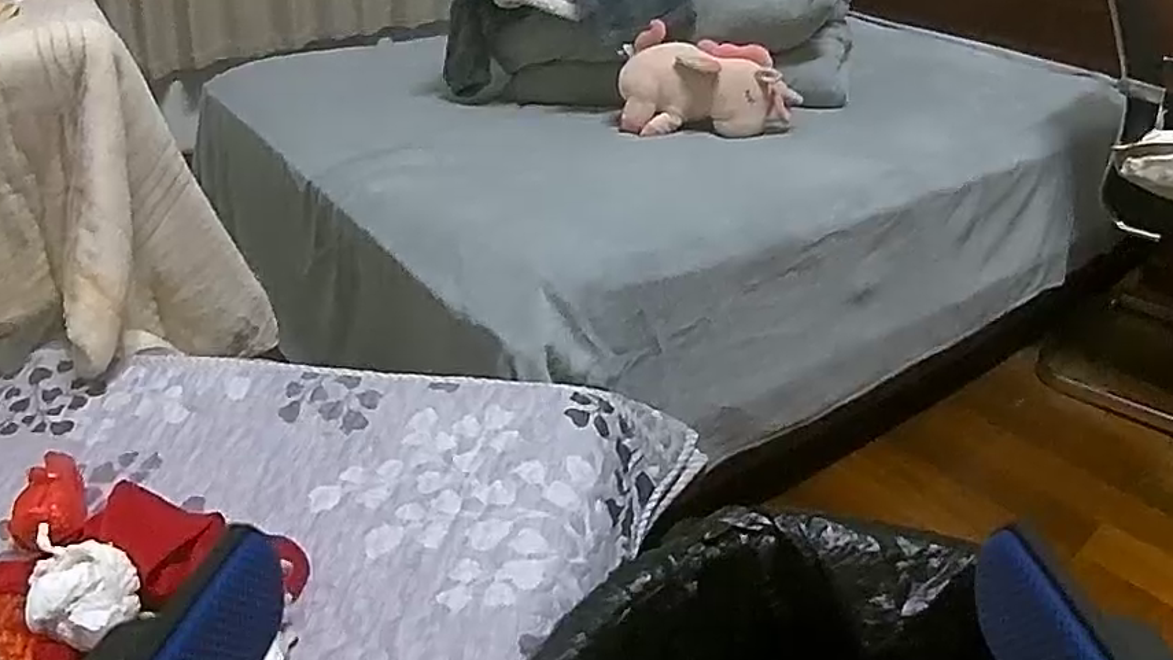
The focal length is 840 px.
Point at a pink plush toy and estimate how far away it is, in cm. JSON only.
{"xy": [677, 85], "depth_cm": 136.5}
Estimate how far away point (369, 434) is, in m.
0.57
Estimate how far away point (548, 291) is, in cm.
88.0
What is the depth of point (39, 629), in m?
0.30
